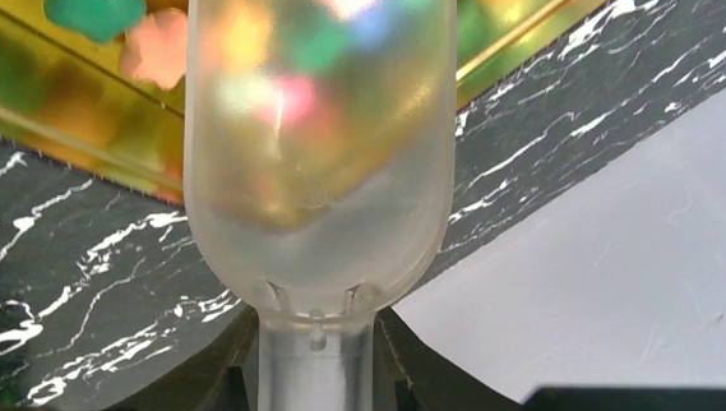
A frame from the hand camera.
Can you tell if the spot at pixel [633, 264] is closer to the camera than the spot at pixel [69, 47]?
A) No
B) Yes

A)

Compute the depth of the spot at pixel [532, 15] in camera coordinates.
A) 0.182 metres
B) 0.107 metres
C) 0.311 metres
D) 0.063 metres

A)

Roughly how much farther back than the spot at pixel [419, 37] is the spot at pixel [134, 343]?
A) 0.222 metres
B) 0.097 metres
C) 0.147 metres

A)

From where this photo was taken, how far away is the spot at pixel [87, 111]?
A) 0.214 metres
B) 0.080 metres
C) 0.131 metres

C)

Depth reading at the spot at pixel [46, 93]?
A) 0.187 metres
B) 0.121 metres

B)

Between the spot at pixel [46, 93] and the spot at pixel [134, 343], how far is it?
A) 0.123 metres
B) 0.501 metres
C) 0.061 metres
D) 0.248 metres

D)

